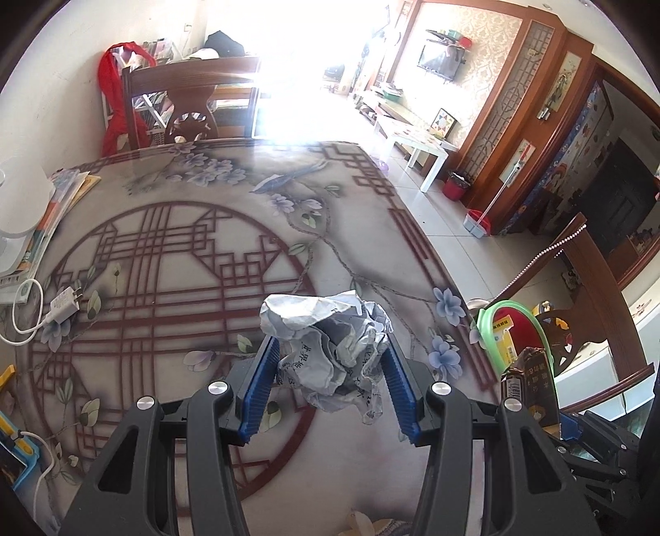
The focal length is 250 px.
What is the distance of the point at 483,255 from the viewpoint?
70.90 inches

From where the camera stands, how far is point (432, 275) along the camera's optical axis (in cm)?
38.3

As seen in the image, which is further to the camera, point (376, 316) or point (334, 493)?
point (334, 493)

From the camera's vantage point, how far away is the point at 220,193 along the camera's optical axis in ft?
1.25

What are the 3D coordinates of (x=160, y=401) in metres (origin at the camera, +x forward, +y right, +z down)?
(0.189, -0.169, 0.123)

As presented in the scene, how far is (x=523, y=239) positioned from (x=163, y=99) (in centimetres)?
333.6

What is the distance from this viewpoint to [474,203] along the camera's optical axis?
6.871 feet

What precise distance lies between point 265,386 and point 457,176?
2488mm

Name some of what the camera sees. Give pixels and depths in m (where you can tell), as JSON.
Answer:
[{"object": "paper ball", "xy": [330, 351], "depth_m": 0.102}, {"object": "chair", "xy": [594, 268]}, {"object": "tabletop", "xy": [173, 256], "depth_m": 0.291}]

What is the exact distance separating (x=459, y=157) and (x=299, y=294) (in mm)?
2627

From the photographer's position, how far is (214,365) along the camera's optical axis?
230 mm

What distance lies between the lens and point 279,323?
0.10m

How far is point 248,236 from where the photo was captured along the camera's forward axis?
0.34 m

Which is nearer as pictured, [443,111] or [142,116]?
[142,116]

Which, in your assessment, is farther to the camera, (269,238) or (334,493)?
(269,238)

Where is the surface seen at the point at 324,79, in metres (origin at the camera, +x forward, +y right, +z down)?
(3.629, -0.094, -3.661)

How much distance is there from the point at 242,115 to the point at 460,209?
2.09m

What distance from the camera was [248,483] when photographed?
168 mm
